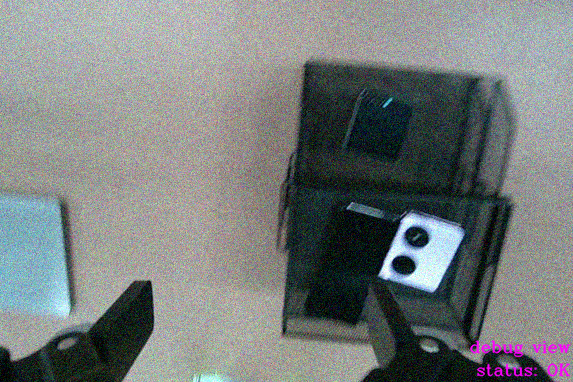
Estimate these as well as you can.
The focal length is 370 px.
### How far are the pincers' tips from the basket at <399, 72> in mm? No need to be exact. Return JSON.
{"answer_mm": 430}

